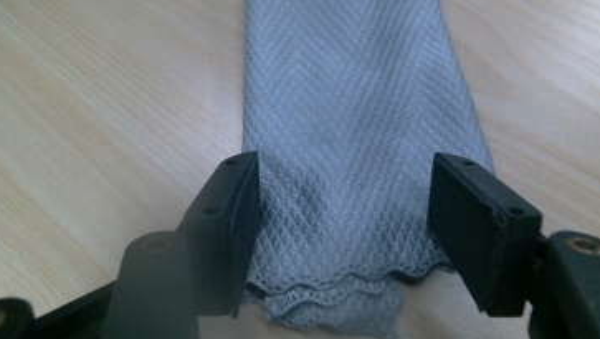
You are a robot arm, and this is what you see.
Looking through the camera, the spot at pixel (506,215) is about 0.064 m away.
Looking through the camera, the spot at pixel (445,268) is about 0.095 m away.
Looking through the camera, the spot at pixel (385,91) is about 0.106 m away.
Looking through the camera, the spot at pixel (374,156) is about 0.098 m away.
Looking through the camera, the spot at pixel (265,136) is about 0.103 m away.
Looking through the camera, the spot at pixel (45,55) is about 0.140 m away.
